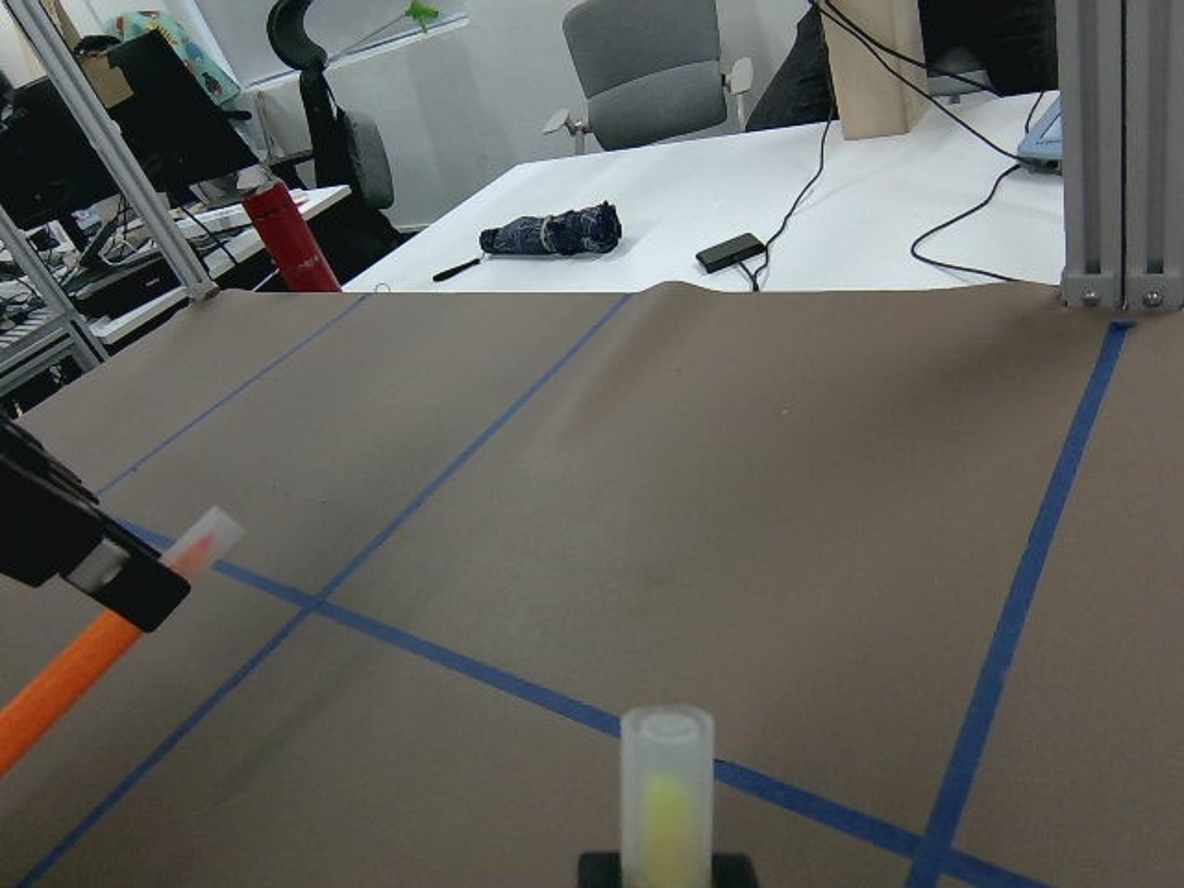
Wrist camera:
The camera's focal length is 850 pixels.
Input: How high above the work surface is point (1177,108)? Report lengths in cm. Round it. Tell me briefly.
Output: Measured up from the work surface, point (1177,108) is at 12 centimeters.
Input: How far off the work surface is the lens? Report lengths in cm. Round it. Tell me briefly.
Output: The lens's height over the work surface is 32 centimeters.
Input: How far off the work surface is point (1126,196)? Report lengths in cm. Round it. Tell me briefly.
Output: Relative to the work surface, the height of point (1126,196) is 7 centimeters.
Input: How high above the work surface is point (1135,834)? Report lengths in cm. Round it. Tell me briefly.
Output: Point (1135,834) is 0 centimeters above the work surface.
